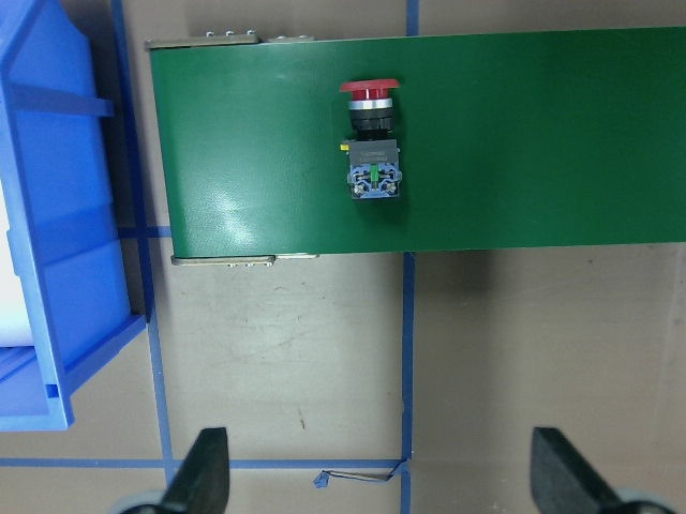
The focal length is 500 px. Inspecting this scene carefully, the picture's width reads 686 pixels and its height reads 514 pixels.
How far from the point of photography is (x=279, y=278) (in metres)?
0.454

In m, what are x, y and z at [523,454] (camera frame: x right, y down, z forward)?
(0.175, 0.193, 0.489)

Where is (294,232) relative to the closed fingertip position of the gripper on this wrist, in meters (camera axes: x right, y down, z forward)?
(-0.051, -0.077, 0.212)

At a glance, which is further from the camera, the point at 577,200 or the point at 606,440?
the point at 606,440

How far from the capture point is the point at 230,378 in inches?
18.86

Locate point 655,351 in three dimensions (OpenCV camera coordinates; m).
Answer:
(0.287, 0.086, 0.460)

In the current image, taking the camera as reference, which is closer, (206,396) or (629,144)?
(629,144)

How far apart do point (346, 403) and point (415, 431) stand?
7.3 cm

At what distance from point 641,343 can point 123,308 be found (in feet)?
1.554

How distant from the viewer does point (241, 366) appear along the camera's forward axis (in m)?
0.476

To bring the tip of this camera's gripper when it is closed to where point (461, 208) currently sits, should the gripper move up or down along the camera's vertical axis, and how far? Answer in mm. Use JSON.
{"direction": "up", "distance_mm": 95}

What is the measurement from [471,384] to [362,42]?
318 millimetres

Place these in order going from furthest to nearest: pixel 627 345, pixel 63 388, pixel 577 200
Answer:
pixel 627 345, pixel 577 200, pixel 63 388

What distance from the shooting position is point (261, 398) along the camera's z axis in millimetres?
483

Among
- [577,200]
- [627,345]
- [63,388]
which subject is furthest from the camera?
[627,345]

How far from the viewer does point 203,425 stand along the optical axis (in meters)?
0.492

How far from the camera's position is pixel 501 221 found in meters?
0.366

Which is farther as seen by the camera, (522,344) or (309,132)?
(522,344)

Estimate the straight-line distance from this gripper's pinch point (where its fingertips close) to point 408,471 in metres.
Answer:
0.374

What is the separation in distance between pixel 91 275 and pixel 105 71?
172 millimetres

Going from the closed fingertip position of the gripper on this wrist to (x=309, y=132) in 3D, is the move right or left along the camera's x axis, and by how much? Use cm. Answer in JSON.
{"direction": "left", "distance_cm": 3.9}

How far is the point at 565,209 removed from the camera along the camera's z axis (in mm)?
362

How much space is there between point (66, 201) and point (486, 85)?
0.312 metres

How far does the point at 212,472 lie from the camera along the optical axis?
12.9 centimetres

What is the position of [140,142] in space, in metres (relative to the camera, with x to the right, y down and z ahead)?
(-0.176, -0.100, 0.428)

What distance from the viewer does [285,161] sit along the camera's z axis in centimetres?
36.1

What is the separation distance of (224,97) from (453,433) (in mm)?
368
